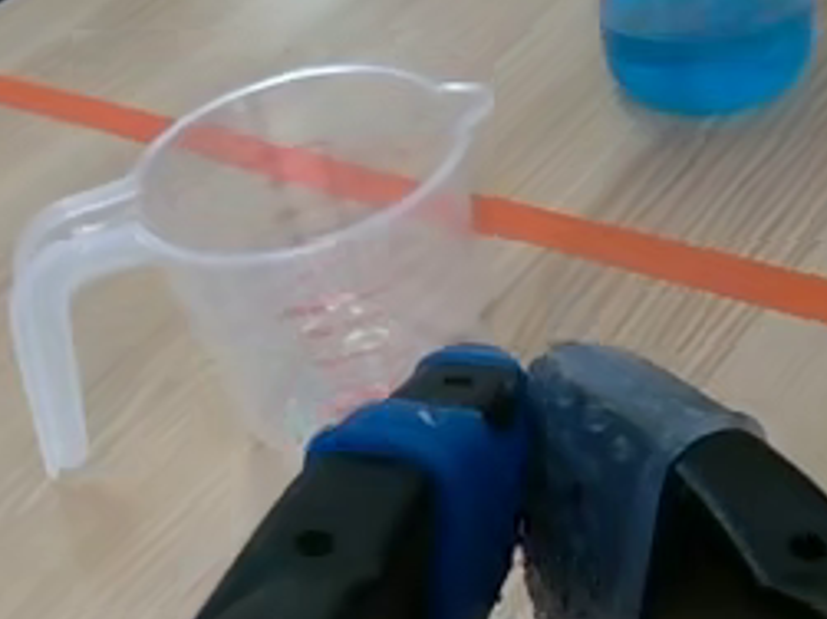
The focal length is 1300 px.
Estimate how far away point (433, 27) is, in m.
0.573
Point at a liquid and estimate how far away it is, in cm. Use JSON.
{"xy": [706, 27], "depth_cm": 44.1}
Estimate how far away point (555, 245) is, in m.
0.436
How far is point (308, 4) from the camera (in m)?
0.616
